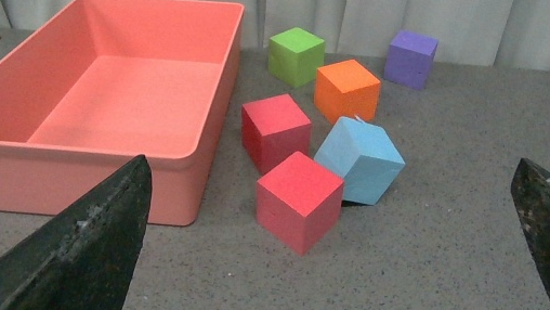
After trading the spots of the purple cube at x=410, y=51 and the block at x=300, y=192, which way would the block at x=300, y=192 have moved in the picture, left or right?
right
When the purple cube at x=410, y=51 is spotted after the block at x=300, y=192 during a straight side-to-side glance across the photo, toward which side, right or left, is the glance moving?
right
